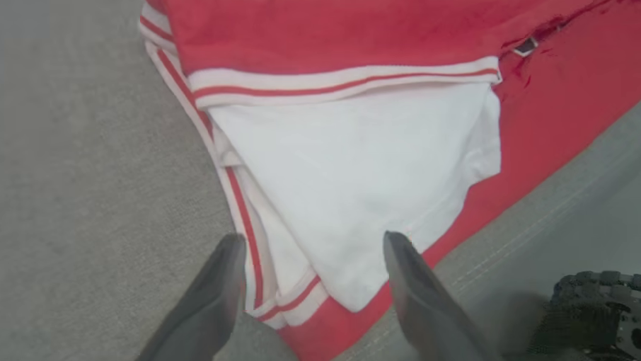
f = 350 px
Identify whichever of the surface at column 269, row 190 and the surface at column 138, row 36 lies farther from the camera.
surface at column 138, row 36
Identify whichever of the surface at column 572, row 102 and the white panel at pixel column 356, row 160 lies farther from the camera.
surface at column 572, row 102
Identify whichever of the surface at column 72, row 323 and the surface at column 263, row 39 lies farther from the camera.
surface at column 263, row 39
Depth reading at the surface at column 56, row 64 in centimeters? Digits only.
17.8
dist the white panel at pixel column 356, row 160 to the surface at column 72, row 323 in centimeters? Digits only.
14.9
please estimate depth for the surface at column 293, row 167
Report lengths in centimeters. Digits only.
17.1
